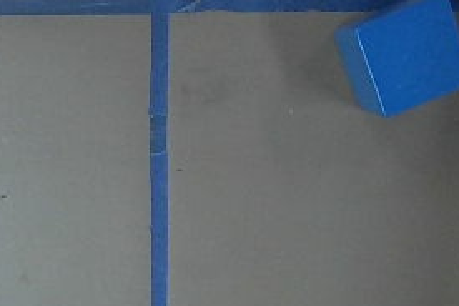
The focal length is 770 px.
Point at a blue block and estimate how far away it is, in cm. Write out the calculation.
Position in the image: (404, 59)
Endpoints: (387, 9), (423, 103)
Span in the image = sqrt((423 - 387)^2 + (103 - 9)^2) = 101 px
True span: about 5.1 cm
Depth = focal length * true span / span in the image = 770 * 5.1 / 101 = 38.9 cm
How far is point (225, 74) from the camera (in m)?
0.446
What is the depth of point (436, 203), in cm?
46.5
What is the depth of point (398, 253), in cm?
47.3
